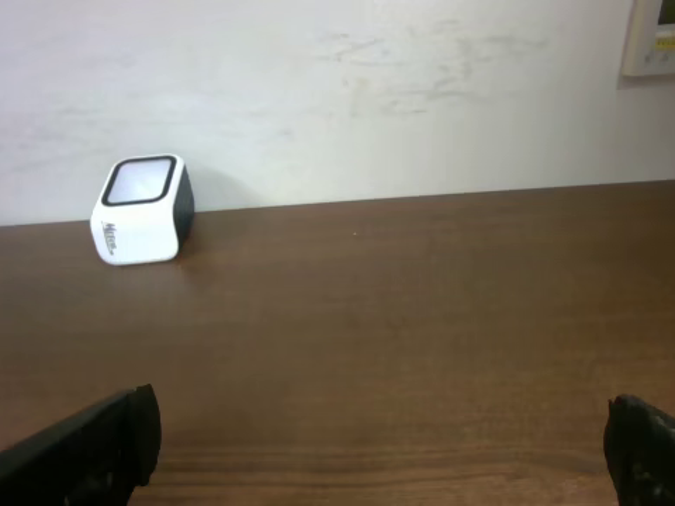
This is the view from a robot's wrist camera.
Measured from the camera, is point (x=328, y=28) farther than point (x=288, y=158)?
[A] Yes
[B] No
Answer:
B
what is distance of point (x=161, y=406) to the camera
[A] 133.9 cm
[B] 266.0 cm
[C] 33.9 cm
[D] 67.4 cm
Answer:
C
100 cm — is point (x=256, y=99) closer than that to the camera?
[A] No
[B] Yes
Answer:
B
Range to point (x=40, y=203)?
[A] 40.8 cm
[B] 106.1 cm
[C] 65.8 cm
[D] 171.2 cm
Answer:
C
